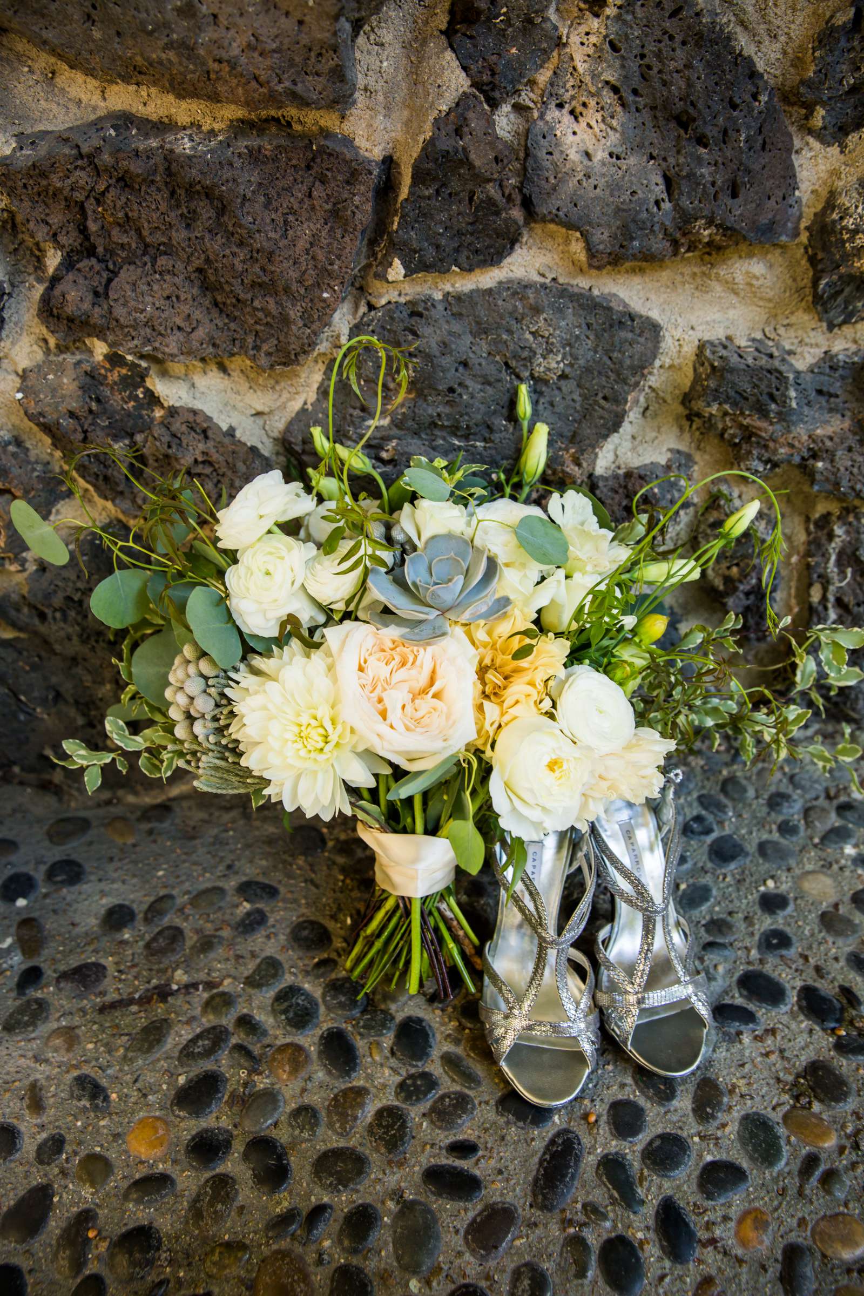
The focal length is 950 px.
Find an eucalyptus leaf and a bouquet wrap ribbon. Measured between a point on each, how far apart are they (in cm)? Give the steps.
Eucalyptus leaf: at (214, 626), depth ≈ 68.7 cm
Bouquet wrap ribbon: at (410, 862), depth ≈ 75.4 cm
Offset in the image plane ≈ 23.3 cm
Depth offset = 75.4 - 68.7 = 6.7 cm
Straight-line distance = √(offset in the image plane² + depth offset²) = √(23.3² + 6.7²) = 24.2 cm
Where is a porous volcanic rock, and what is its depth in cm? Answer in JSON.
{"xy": [490, 367], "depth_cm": 82.2}
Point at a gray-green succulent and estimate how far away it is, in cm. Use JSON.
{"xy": [438, 588], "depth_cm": 64.8}
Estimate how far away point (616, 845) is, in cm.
83.8
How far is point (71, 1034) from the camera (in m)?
0.810
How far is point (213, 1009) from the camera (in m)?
0.828
